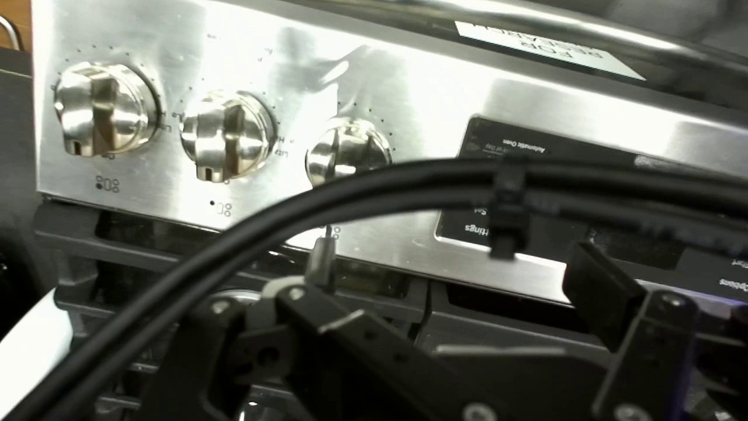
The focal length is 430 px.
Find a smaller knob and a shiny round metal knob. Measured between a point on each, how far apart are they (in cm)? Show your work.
Smaller knob: pixel (349, 151), depth ≈ 23.1 cm
Shiny round metal knob: pixel (105, 103), depth ≈ 22.6 cm
Gap across the image ≈ 13.0 cm
Depth gap = 23.1 − 22.6 = 0.5 cm
Distance = √(gap across the image² + depth gap²) = √(13.0² + 0.5²) = 13.0 cm
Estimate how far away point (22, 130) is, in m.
0.336
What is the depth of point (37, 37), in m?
0.240
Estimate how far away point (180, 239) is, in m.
0.280
